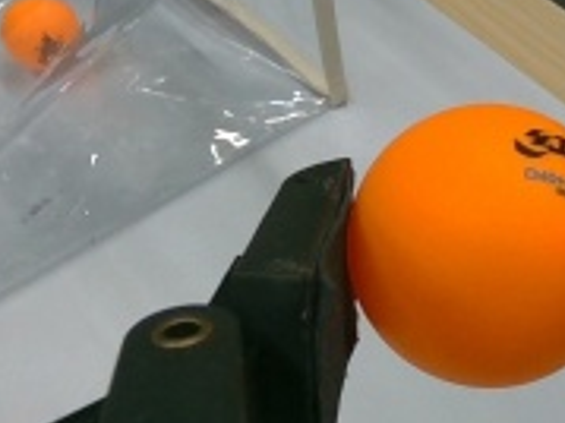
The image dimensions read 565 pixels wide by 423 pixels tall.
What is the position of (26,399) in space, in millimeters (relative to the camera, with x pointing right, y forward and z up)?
(-96, 297, -73)

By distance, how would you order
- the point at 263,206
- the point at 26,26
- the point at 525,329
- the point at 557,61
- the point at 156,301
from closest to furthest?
the point at 525,329, the point at 156,301, the point at 263,206, the point at 26,26, the point at 557,61

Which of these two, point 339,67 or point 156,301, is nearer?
point 156,301

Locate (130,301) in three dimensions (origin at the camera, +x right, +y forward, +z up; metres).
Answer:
(-0.063, 0.320, -0.039)

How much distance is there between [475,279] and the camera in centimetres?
7.7

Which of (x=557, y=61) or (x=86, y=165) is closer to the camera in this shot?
(x=86, y=165)

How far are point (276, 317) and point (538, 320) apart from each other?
30 millimetres

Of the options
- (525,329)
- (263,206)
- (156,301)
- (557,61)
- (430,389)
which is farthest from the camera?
(557,61)

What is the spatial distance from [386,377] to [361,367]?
0.011m

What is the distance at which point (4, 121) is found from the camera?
0.389 meters

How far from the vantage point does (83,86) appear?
0.404 meters

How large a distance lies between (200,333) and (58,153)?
323mm

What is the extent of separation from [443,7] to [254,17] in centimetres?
13.7

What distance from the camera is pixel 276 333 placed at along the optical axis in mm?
74

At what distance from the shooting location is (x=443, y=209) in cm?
7.9

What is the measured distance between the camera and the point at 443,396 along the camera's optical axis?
0.282m

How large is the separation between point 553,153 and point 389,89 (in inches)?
12.51

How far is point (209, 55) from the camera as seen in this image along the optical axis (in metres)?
0.416

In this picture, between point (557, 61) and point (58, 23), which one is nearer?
point (58, 23)

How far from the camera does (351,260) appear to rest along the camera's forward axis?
90 millimetres

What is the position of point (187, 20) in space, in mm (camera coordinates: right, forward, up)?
(-55, 435, 117)

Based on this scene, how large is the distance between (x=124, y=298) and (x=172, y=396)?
0.265m

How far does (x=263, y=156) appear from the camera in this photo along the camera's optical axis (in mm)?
367
